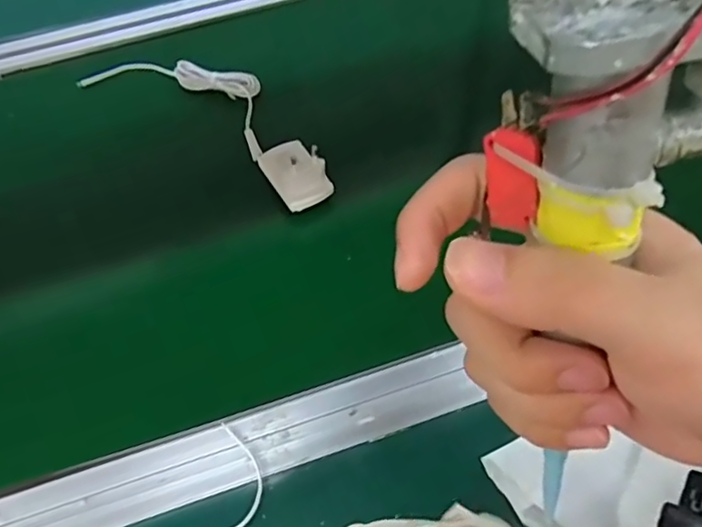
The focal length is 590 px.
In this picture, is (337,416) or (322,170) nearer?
(337,416)

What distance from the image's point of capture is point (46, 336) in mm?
459

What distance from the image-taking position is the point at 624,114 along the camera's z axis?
130 millimetres

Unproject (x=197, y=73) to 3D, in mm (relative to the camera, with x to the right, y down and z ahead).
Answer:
(-139, -172, 534)

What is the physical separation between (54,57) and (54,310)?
26.7 cm

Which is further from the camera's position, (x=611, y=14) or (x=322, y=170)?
(x=322, y=170)

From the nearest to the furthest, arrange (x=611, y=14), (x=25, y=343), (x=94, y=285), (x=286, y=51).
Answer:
1. (x=611, y=14)
2. (x=25, y=343)
3. (x=94, y=285)
4. (x=286, y=51)

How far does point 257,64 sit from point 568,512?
44.5cm

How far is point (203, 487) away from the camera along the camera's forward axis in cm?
35.6

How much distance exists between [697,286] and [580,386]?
42 millimetres

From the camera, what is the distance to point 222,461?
1.209 ft

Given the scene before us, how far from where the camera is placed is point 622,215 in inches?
5.60

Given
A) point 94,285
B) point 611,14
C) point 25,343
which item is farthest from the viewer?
point 94,285

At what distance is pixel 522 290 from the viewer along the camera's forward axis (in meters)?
0.15

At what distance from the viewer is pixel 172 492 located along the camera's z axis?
1.175ft

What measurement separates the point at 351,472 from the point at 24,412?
0.24m

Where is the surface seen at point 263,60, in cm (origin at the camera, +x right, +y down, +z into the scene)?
(-8.2, -19.0, 55.3)

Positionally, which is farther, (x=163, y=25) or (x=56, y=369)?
(x=163, y=25)

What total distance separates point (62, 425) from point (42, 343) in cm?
6.7

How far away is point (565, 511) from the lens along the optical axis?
331 mm

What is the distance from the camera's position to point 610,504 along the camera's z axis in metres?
0.33

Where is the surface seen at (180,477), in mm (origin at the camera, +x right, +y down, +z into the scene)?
(-106, 132, 365)

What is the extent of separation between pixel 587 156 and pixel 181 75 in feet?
1.56
